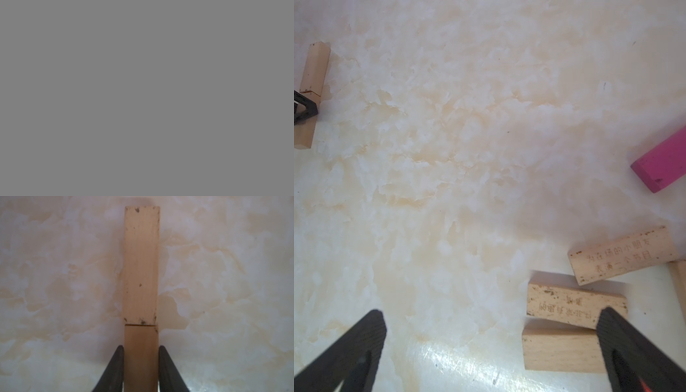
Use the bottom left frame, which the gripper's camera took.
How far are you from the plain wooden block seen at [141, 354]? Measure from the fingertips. 0.017 m
